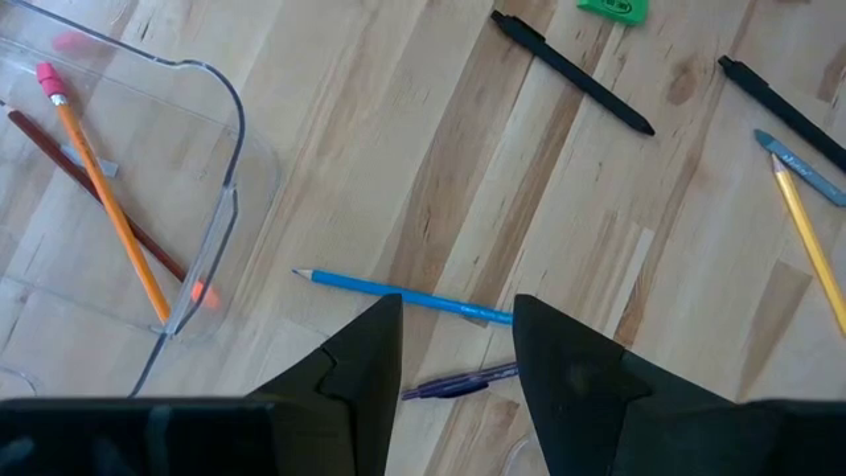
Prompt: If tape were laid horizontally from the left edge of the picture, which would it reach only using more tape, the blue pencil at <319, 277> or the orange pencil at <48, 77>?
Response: The blue pencil

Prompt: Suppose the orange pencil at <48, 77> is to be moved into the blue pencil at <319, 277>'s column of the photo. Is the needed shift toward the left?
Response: No

